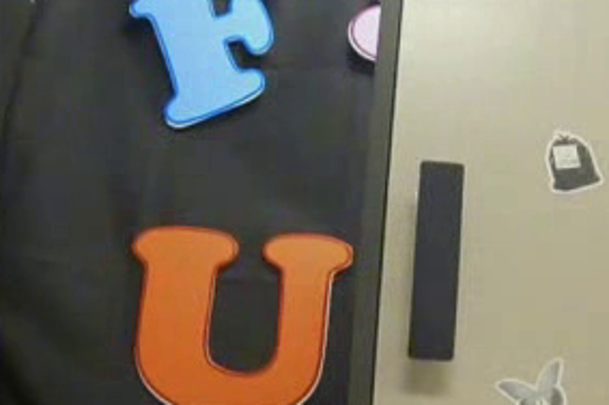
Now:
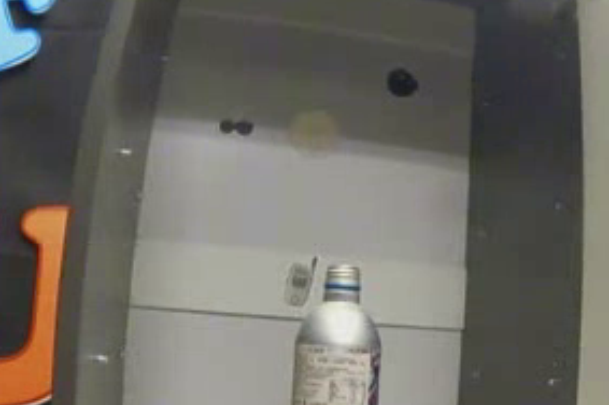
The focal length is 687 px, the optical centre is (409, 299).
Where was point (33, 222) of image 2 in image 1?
[275, 249]
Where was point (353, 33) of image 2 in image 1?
hidden
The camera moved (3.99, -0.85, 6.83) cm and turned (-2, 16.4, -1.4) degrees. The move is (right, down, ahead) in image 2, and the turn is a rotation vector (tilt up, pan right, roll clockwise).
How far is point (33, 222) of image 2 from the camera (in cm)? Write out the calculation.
Same point in image 1: (275, 249)
Lens distortion: too large to triangulate
Estimated depth ≈ 75.4 cm
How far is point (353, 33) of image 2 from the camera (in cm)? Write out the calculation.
Same point in image 1: hidden, so can't triangulate
Estimated depth ≈ 71.0 cm
